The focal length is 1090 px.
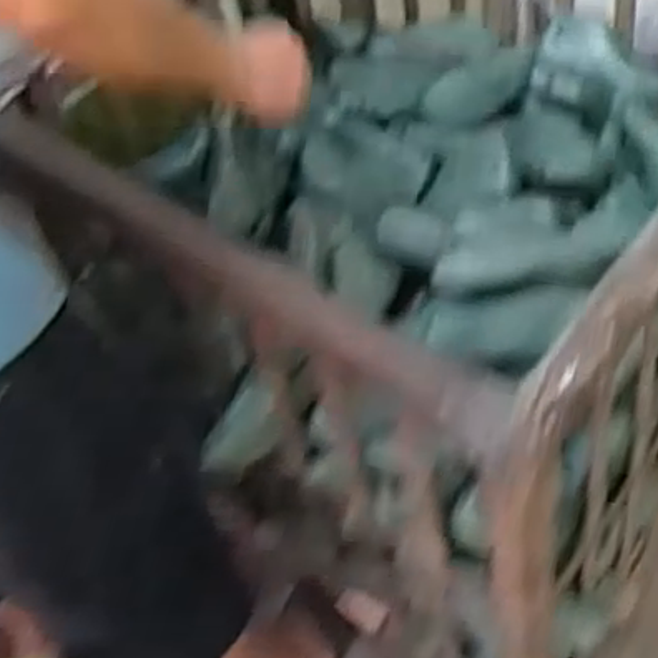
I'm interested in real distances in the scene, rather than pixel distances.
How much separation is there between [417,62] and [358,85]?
0.289 feet

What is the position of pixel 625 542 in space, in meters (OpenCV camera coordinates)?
(0.325, 0.231, 1.205)

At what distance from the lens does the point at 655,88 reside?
1.19 metres

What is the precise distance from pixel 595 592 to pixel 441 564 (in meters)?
0.20

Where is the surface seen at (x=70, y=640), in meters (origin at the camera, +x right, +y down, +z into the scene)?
(-0.240, 0.289, 1.110)

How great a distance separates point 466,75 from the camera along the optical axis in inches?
53.03

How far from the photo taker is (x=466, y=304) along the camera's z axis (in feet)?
3.33

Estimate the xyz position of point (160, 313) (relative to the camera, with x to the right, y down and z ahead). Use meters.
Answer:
(-0.172, -0.019, 1.162)

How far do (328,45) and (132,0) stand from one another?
628 mm

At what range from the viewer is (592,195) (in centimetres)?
116.6

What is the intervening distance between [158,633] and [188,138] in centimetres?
55.3

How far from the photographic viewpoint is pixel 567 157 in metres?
1.17

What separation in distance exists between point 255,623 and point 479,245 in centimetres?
69.1

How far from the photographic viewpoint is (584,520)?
102.6 centimetres

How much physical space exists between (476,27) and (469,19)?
0.048 ft

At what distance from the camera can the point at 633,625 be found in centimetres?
148.8

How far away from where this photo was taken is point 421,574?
3.790 ft

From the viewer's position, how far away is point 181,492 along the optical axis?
114.7 cm
